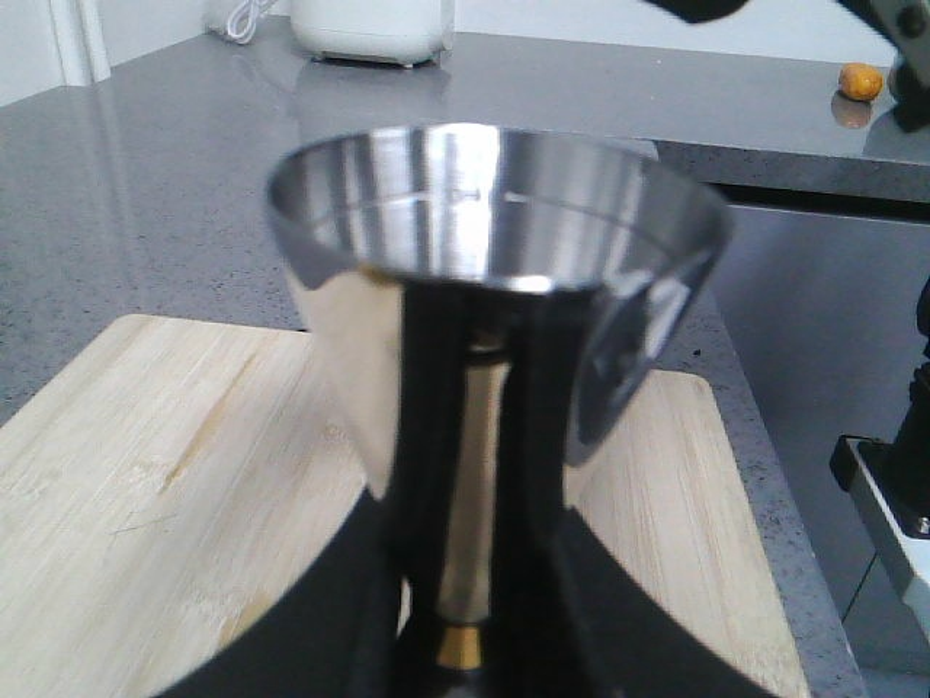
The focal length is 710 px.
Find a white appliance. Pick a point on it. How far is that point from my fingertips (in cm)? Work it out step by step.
Where the fingertips would meet: at (463, 523), depth ≈ 11.6 cm
White appliance: at (371, 29), depth ≈ 91.2 cm
Ahead = object depth - fingertip depth = 91.2 - 11.6 = 79.6 cm
Right of the fingertips ≈ -11.9 cm
Down from the fingertips ≈ -40.0 cm
Straight-line distance = √(ahead² + right² + down²) = √(79.6² + (-11.9)² + (-40.0)²) = 89.9 cm
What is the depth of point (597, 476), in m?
0.271
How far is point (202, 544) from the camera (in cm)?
23.1
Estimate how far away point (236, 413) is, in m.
0.288
